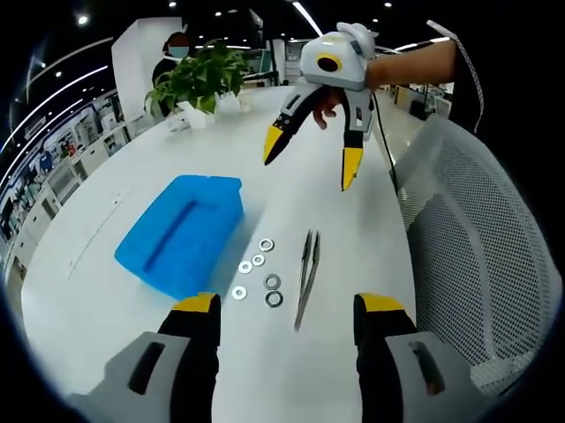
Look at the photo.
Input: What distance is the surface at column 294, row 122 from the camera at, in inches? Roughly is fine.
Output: Estimated at 8 in.
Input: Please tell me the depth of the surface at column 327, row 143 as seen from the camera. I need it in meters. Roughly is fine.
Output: I'd say 0.43 m.
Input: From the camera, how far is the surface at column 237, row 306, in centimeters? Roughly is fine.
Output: 17 cm from the camera.
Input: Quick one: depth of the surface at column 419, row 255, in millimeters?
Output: Maybe 239 mm.
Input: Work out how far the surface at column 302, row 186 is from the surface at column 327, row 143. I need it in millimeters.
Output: Close to 192 mm.
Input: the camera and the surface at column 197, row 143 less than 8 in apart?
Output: no
